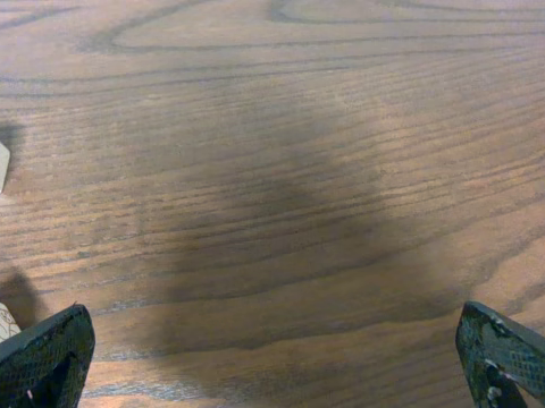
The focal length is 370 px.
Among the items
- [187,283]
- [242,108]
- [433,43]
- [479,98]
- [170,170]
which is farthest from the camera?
[433,43]

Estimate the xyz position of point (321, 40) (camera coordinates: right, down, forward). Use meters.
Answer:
(0.038, -0.126, 0.281)

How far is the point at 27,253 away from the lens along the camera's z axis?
193 millimetres

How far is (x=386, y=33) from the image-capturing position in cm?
29.1

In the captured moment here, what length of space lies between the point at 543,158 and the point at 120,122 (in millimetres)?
280

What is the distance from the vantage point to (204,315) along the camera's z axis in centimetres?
18.6

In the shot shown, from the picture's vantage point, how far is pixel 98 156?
0.728 ft

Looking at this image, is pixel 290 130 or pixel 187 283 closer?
pixel 187 283

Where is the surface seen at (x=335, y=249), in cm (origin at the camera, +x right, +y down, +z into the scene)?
(3.5, 2.6, 20.8)

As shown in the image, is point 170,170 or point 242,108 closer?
point 170,170

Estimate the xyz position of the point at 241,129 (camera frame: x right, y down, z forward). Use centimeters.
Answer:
(-2.0, -4.8, 23.9)

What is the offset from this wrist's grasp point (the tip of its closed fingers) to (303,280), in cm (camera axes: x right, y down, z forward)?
(1.8, 0.7, 10.3)

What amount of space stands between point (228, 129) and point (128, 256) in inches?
3.93

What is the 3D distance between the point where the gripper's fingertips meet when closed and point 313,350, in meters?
0.099

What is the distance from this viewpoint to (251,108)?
9.73 inches

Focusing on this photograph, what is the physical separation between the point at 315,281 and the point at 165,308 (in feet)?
0.260

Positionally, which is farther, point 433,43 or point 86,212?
point 433,43

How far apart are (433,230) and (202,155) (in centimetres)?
14.5

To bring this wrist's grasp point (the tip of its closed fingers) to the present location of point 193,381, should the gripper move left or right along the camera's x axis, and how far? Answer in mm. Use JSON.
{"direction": "left", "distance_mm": 36}

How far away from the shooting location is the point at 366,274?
202mm

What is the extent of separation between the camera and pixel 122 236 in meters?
0.201

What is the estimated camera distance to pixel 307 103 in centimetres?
25.3

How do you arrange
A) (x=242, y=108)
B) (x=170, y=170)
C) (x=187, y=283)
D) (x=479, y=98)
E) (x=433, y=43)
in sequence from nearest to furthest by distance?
1. (x=187, y=283)
2. (x=170, y=170)
3. (x=242, y=108)
4. (x=479, y=98)
5. (x=433, y=43)

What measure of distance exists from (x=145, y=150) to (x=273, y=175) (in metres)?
0.080

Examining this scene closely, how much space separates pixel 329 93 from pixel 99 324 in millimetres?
202

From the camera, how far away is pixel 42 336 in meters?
0.075

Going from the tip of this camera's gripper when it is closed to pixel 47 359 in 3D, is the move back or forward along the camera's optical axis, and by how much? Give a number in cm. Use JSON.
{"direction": "back", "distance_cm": 1.9}
